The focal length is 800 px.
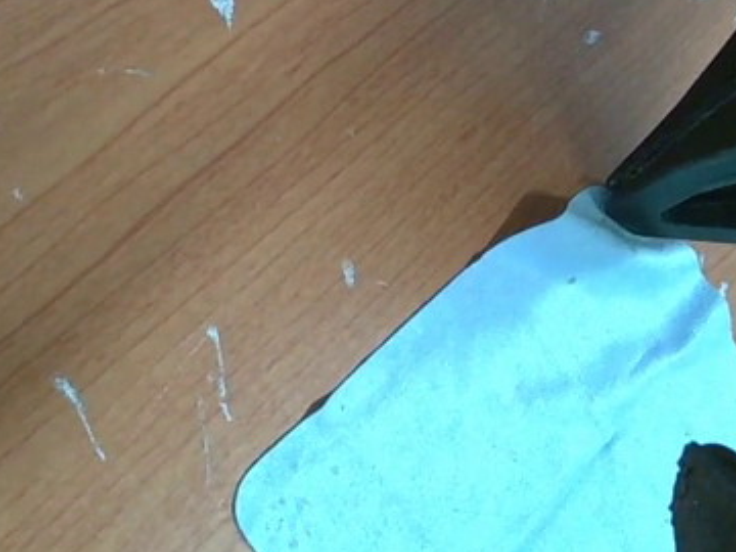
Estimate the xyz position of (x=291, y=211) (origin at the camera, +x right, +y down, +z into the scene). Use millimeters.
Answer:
(-18, -15, 184)

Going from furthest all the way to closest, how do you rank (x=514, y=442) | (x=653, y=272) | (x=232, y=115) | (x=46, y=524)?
(x=653, y=272), (x=514, y=442), (x=232, y=115), (x=46, y=524)

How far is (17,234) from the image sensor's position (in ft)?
0.513

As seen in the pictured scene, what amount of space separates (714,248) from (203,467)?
0.530 feet

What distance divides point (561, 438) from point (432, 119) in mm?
88

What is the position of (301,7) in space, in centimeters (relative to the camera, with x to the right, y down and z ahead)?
(-1.6, -6.5, 18.8)

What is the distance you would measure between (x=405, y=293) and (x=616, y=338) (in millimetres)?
65

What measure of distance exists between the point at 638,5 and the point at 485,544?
0.520ft

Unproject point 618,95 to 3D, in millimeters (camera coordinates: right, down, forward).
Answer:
(71, -52, 231)

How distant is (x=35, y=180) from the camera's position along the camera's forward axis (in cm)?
15.8

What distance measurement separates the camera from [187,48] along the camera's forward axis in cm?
17.5

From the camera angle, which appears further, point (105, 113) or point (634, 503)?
point (634, 503)

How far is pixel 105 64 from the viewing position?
0.166 metres

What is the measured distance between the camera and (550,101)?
220mm

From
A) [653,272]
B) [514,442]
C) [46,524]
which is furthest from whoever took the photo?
[653,272]

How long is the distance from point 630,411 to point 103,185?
0.149 m

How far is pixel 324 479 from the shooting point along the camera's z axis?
0.182m

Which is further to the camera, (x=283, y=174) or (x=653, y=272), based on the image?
(x=653, y=272)

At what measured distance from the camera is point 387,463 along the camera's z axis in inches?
7.47

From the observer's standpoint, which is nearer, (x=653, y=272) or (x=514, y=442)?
(x=514, y=442)

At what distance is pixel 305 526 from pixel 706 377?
0.411 ft

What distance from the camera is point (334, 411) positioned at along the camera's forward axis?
18.5 cm

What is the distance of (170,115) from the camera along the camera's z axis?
0.565 ft
